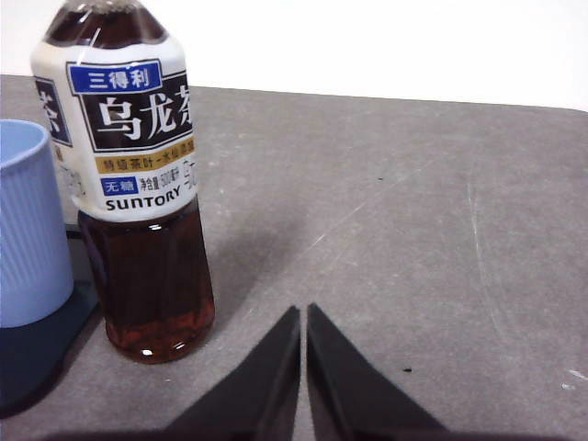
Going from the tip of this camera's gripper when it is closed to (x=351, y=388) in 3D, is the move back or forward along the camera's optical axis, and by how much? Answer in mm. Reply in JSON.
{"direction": "back", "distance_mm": 46}

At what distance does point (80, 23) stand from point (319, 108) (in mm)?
499

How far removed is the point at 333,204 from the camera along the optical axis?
401mm

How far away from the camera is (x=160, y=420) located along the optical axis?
0.708 ft

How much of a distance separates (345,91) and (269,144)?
240mm

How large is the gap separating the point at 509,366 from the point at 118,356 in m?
0.236

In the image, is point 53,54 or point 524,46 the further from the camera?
point 524,46

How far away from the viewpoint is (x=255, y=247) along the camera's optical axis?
34.0cm

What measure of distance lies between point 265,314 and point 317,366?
188mm

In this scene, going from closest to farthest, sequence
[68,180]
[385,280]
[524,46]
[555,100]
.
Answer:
[68,180] < [385,280] < [524,46] < [555,100]

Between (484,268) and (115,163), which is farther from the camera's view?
(484,268)

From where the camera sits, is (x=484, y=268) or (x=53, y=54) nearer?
(x=53, y=54)

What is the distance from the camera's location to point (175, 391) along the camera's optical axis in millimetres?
229

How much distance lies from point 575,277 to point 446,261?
99mm

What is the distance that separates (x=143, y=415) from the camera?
0.217m

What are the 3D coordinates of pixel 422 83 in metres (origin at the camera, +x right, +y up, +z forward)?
(0.196, 0.221, 0.674)

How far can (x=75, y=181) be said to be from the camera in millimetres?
183

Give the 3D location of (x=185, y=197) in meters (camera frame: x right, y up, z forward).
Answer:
(-0.056, 0.010, 0.200)

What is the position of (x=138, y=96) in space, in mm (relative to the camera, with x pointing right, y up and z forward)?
(-64, 48, 162)

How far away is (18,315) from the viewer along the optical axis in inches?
9.86

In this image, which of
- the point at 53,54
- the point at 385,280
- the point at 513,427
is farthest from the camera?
the point at 385,280

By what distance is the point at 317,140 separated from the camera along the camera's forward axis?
0.532 m

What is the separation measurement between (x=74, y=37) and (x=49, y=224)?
0.127m

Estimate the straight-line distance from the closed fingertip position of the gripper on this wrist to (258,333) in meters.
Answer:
0.152

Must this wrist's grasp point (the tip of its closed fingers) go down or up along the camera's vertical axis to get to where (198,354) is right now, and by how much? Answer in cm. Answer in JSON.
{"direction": "down", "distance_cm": 5.2}

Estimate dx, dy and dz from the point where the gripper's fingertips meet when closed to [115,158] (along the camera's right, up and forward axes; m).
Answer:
(-0.078, 0.055, 0.049)

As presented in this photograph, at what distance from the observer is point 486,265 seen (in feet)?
1.093
